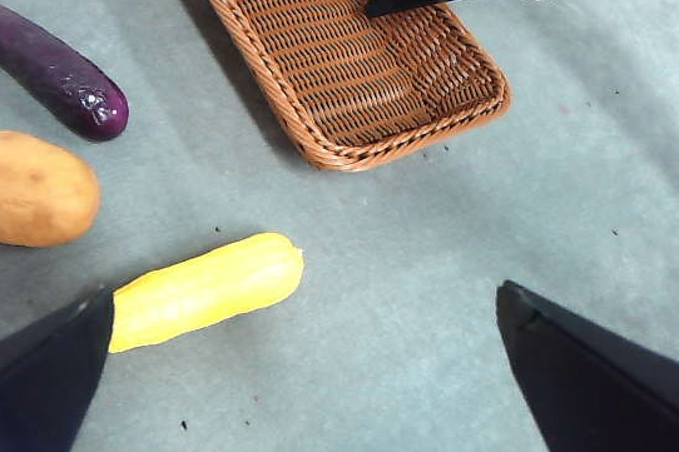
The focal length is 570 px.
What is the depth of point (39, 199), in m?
0.30
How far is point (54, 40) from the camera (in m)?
0.38
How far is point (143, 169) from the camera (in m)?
0.39
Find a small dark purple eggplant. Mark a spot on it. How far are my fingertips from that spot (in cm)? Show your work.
Where the fingertips would meet: pixel (307, 302), depth ≈ 13.3 cm
Small dark purple eggplant: pixel (57, 74), depth ≈ 36.7 cm
Forward = object depth - fingertip depth = 36.7 - 13.3 = 23.4 cm
Right of the fingertips ≈ -16.1 cm
Down from the fingertips ≈ -10.0 cm
Distance = sqrt(forward^2 + right^2 + down^2) = sqrt(23.4^2 + (-16.1)^2 + (-10.0)^2) = 30.1 cm
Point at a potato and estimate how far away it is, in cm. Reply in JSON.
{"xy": [10, 187], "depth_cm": 30.1}
